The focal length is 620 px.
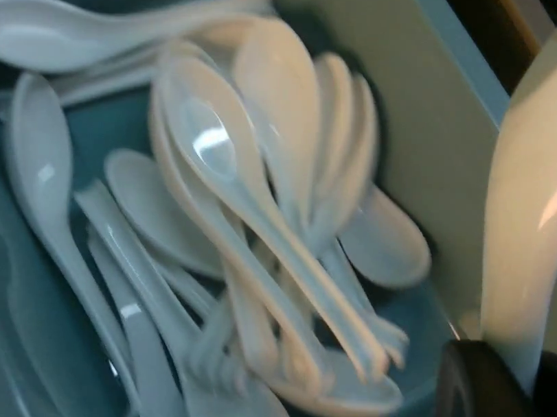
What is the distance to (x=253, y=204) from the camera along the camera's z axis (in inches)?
10.57

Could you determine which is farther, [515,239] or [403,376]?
[403,376]

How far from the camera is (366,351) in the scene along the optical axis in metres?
0.25

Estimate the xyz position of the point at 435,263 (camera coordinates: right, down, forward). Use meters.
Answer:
(0.079, 0.028, 0.312)

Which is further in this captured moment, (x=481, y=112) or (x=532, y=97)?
(x=481, y=112)

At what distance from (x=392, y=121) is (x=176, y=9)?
11.9cm

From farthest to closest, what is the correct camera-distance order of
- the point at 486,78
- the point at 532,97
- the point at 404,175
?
1. the point at 404,175
2. the point at 486,78
3. the point at 532,97

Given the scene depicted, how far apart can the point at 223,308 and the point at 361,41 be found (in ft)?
0.47

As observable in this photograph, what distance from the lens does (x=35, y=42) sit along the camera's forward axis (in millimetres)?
278

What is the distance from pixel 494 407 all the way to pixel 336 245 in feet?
0.67

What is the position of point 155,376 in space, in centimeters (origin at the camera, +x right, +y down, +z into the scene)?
(-5.2, 7.2, 26.3)

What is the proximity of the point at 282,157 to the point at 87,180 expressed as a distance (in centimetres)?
9.1

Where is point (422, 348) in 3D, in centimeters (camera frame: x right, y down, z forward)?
(7.0, 6.8, 30.1)

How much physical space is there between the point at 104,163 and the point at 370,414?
0.17 m

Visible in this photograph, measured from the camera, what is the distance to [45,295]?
25.3 cm

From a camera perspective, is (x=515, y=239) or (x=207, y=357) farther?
(x=207, y=357)

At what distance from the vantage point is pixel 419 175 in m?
0.30

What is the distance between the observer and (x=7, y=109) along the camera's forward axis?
0.28 metres

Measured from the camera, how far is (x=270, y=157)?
278 mm

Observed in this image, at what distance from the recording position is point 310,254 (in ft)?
0.87

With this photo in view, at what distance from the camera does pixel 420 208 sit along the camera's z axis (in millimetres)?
309

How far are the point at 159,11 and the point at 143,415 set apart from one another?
0.624ft

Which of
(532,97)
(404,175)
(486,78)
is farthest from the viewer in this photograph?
(404,175)
